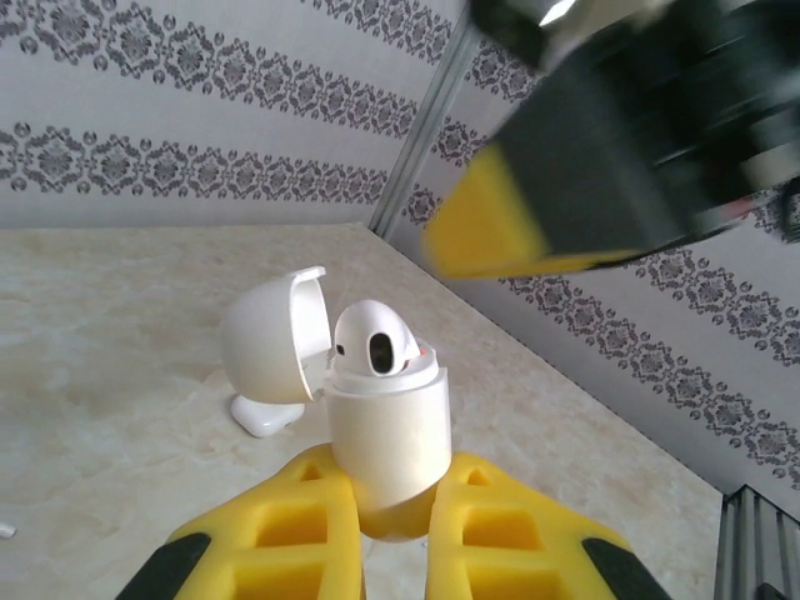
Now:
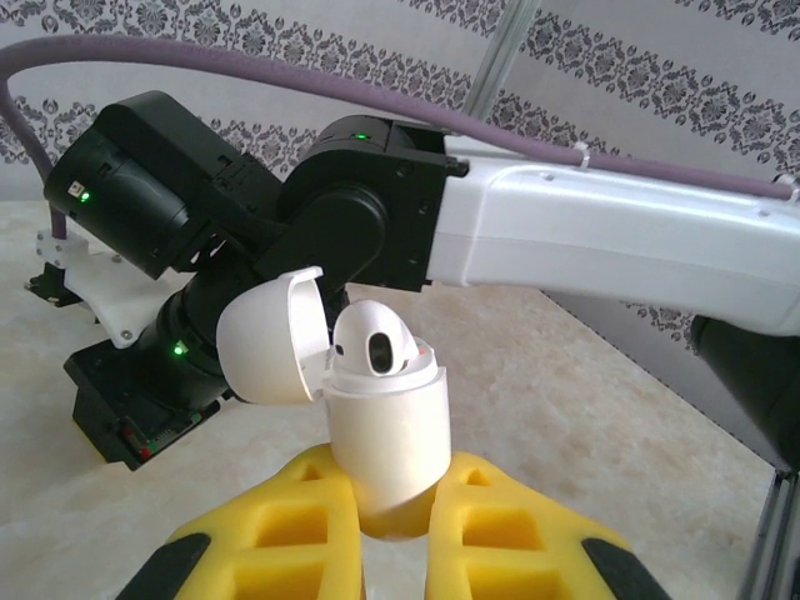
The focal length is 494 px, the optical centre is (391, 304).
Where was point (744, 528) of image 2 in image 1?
[706, 563]
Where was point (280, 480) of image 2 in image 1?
on the gripper
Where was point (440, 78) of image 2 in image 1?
[387, 103]
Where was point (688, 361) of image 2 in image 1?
[634, 389]
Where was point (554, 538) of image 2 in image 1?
on the gripper
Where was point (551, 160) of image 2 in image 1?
moved
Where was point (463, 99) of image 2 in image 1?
[408, 125]
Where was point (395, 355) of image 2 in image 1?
moved
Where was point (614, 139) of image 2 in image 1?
hidden
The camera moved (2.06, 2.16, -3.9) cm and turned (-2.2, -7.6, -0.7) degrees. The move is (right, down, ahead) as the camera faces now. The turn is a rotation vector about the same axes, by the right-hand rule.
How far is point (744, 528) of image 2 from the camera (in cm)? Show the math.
In image 1: (706, 563)
Lens distortion: small
With the camera's turn undone = (706, 563) rotated by (2.2, 7.6, 0.7) degrees = (796, 568)
Parallax in x = 796 - 744 = 52 px
Pixels from centre = 796 - 391 = 405 px
Depth = (focal length * move right - pixels from centre * move ahead) / parallax = (494 * 2.06 - 405 * (-3.9)) / 52 = (1017.64 - (-1579.5)) / 52 = 2597.14 / 52 = 49.9 cm
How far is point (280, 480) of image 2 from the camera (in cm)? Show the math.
In image 1: it moves with the camera, so can't triangulate
Estimated depth ~ 7.5 cm
